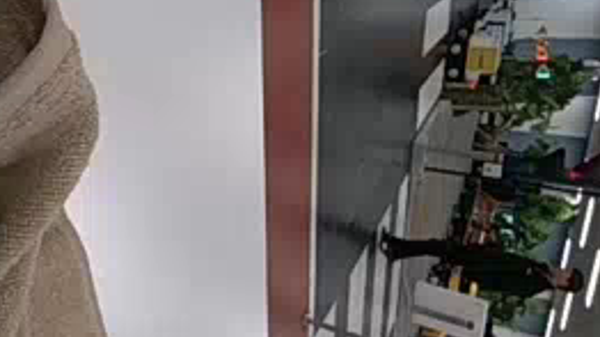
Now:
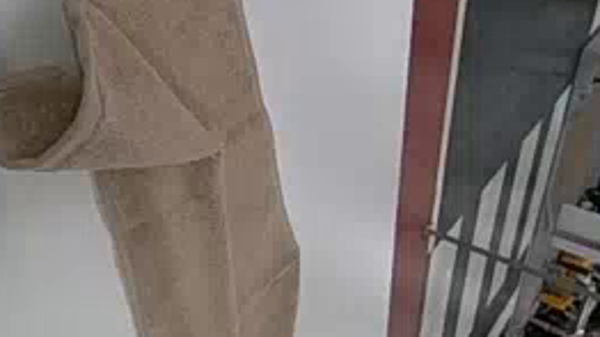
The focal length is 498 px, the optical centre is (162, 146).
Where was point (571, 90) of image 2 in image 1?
[409, 178]
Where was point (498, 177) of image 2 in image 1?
[361, 261]
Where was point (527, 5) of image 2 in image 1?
[367, 104]
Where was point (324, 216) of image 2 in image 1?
out of view
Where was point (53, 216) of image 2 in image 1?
out of view
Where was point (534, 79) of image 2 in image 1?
[380, 168]
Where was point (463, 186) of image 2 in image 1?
[333, 270]
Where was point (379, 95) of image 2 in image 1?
[233, 187]
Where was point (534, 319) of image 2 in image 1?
out of view
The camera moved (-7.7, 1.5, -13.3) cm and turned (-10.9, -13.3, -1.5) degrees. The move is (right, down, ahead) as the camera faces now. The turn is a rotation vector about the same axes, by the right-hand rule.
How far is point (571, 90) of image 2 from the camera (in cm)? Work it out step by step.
In image 1: (409, 178)
Lens distortion: small
Without the rotation = (409, 178) rotated by (10.9, 13.3, 1.5) degrees = (577, 89)
Parallax in x = 577 − 571 = 6 px, too small to triangulate
Estimated depth ≈ 539.3 cm
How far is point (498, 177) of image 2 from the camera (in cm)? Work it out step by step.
In image 1: (361, 261)
Lens distortion: small
Without the rotation = (361, 261) rotated by (10.9, 13.3, 1.5) degrees = (501, 180)
Parallax in x = 501 − 498 = 3 px, too small to triangulate
Estimated depth ≈ 431.4 cm
